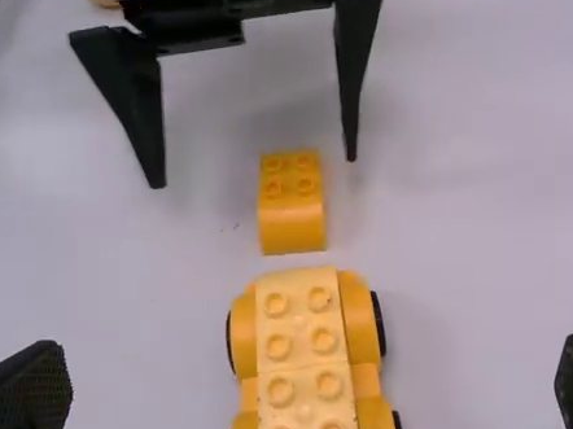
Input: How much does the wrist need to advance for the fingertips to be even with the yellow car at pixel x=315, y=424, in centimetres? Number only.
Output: 3.8
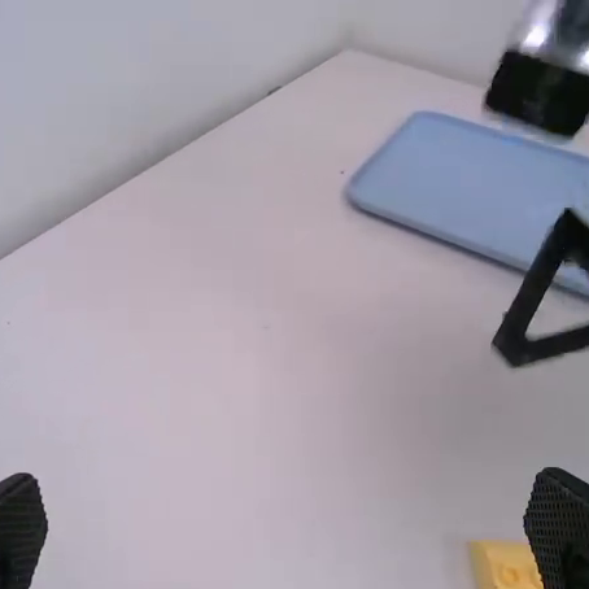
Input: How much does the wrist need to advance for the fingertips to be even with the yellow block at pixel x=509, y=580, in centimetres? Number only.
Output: 9.4
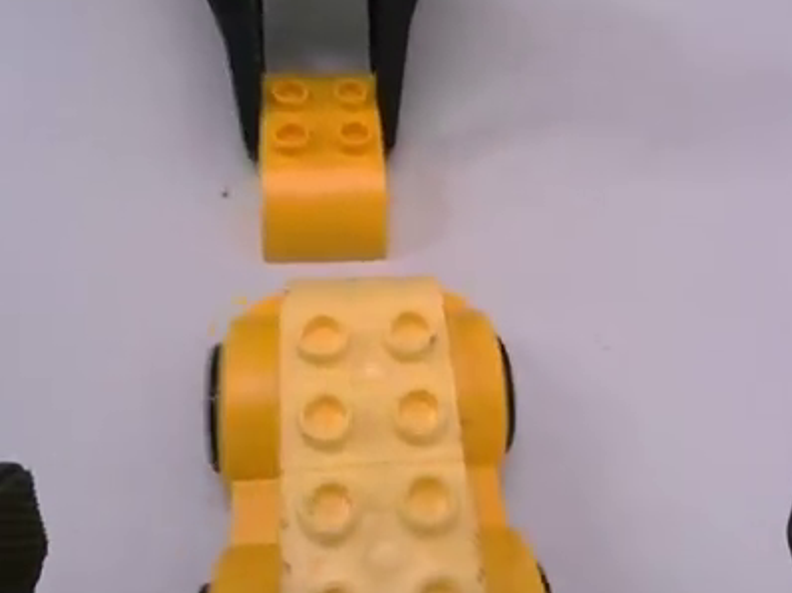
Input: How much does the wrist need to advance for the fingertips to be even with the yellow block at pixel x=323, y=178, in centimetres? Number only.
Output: 11.0
